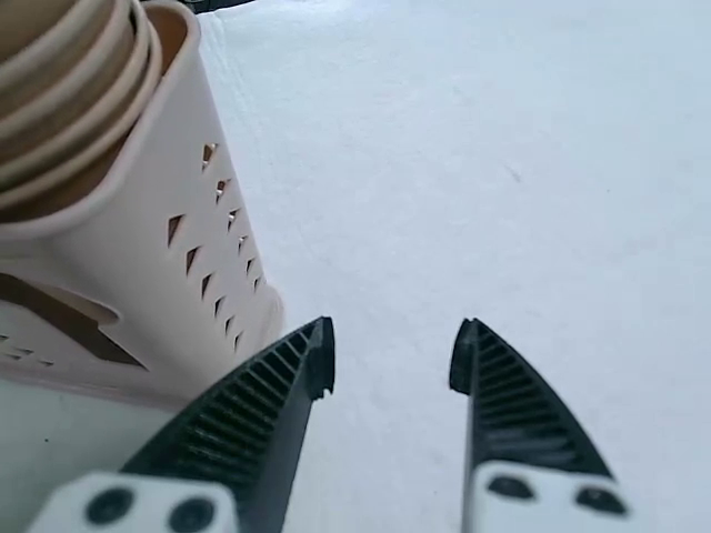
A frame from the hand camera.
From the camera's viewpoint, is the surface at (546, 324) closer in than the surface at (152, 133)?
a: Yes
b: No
b
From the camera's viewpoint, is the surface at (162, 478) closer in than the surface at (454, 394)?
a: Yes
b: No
a
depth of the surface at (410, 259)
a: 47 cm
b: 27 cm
b
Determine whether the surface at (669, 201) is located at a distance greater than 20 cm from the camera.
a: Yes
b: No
a
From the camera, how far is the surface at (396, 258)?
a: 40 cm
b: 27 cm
b
